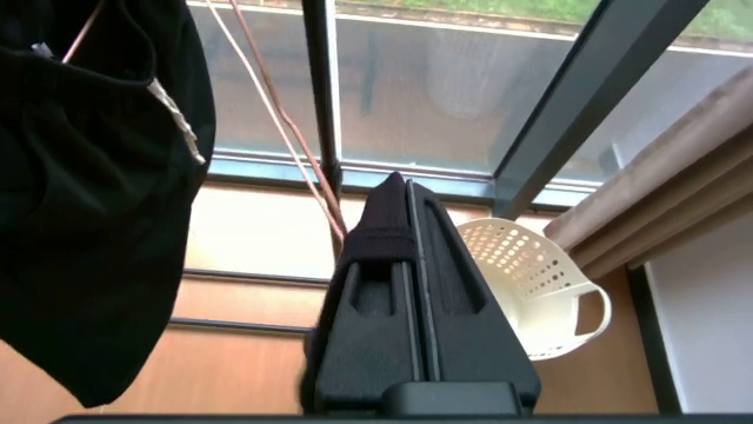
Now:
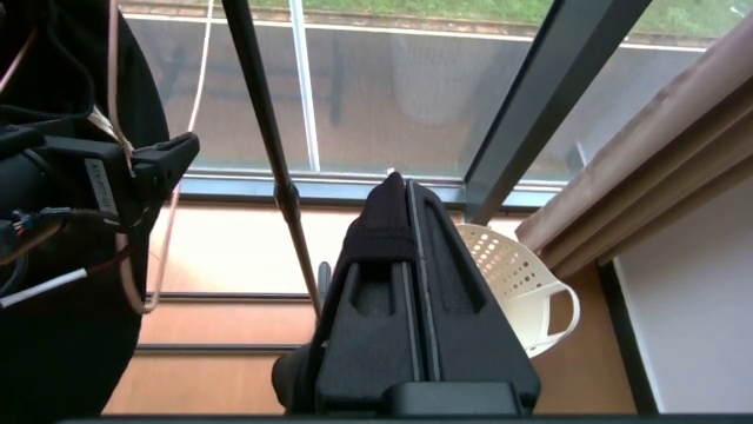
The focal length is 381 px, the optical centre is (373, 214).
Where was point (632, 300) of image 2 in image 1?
[662, 305]
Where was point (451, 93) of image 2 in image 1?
[487, 86]
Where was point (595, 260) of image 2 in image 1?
[626, 264]
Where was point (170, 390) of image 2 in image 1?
[196, 364]
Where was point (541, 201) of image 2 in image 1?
[573, 201]
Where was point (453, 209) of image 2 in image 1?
[481, 203]
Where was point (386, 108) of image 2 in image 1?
[420, 99]
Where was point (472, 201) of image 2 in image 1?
[501, 197]
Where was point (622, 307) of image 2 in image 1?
[651, 312]
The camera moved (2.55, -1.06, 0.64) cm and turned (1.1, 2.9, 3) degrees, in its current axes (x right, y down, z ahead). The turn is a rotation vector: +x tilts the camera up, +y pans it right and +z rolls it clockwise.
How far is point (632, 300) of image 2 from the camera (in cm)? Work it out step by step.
Same point in image 1: (662, 305)
Lens distortion: small
With the camera's turn undone = (662, 305) rotated by (-1.1, -2.9, -3) degrees = (638, 295)
Disparity in x = 638 − 632 = 6 px, too small to triangulate
Estimated depth ≈ 122.3 cm
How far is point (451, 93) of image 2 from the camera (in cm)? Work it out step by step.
Same point in image 1: (487, 86)
Lens distortion: small
With the camera's turn undone = (487, 86) rotated by (-1.1, -2.9, -3) degrees = (459, 91)
Disparity in x = 459 − 451 = 8 px, too small to triangulate
Estimated depth ≈ 105.3 cm
